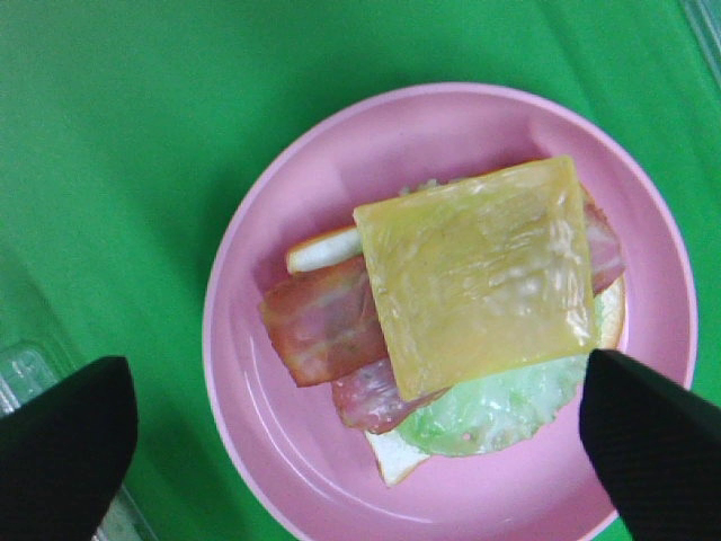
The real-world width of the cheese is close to 0.087 m.
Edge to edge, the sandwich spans 0.148 m.
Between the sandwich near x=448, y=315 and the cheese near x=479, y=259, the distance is 0.025 m.
